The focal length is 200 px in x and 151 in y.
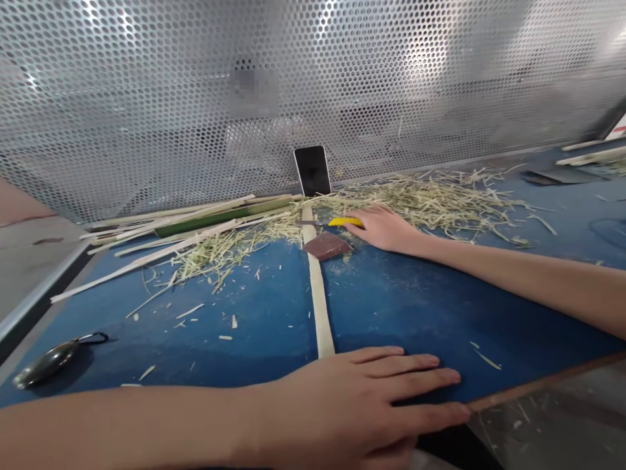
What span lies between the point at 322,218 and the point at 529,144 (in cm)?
91.4

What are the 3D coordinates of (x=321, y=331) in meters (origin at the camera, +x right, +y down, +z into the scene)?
(0.010, 0.162, 0.257)

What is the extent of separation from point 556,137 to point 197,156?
4.131ft

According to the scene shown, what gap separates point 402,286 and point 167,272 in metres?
0.417

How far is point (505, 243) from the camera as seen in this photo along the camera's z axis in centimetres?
38.3

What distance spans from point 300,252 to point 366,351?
0.736 feet

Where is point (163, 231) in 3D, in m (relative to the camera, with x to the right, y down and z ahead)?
(-0.352, -0.010, 0.459)

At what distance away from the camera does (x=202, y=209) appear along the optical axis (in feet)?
1.765

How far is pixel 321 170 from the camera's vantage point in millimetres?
541

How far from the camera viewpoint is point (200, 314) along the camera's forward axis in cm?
29.4

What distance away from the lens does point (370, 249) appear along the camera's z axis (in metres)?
0.385

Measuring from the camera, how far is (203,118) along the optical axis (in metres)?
0.404

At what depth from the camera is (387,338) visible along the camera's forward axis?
0.816 ft

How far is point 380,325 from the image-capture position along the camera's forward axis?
0.264m

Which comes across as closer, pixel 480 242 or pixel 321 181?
pixel 480 242

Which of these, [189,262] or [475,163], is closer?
[189,262]

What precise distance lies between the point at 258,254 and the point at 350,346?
9.66 inches

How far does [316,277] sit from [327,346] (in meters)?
0.119

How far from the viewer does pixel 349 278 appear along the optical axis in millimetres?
331

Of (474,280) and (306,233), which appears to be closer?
(474,280)

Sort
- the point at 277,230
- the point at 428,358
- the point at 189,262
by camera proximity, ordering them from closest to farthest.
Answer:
the point at 428,358, the point at 189,262, the point at 277,230

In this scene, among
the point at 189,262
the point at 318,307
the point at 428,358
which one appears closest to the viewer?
the point at 428,358

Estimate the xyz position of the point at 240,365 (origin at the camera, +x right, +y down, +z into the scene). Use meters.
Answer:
(-0.085, 0.201, 0.231)
